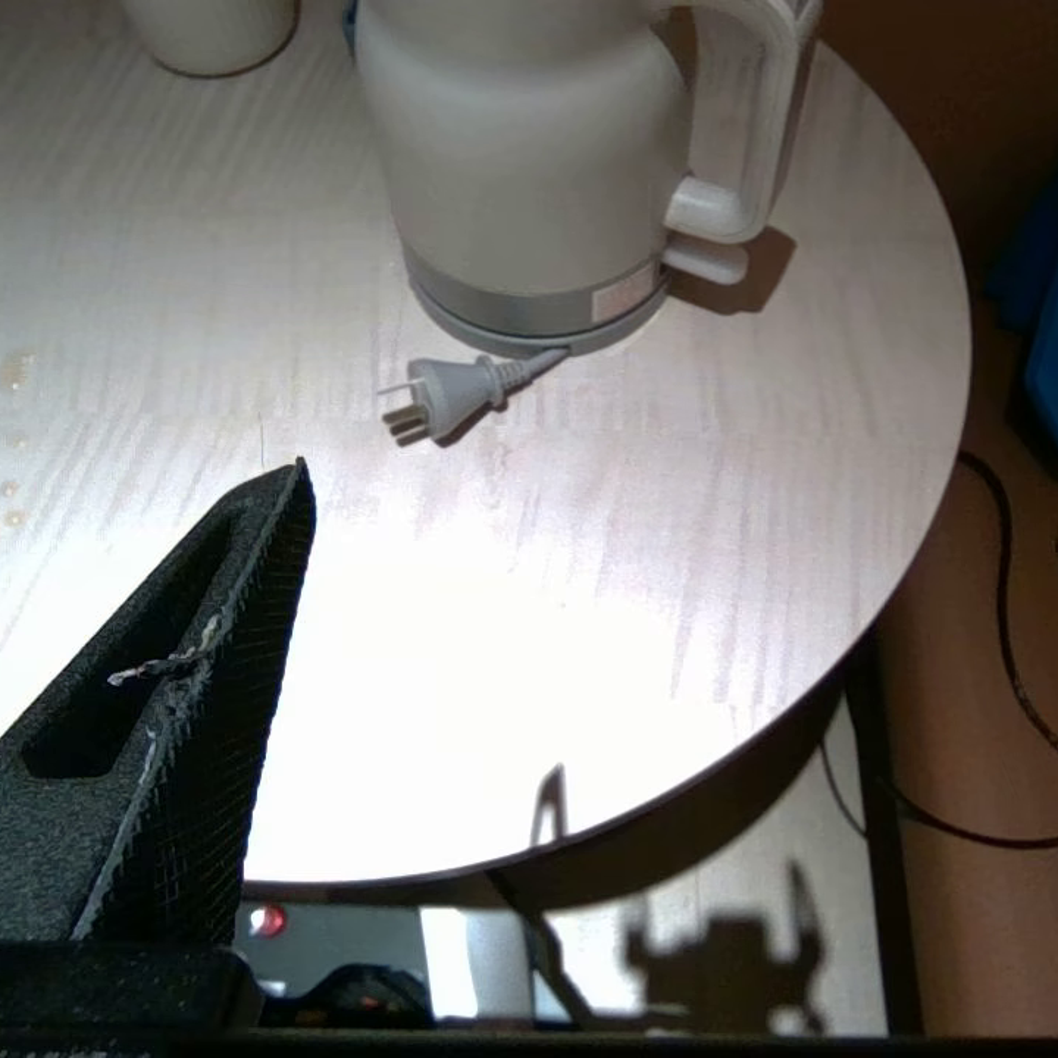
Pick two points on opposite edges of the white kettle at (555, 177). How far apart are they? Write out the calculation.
Physical size ≈ 16.2 cm
Endpoints: (387, 177), (779, 177)
Apparent size = 779 - 387 = 392 px
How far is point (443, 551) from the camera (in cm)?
42.0
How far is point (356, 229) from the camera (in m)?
0.497
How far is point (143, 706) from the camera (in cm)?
8.1
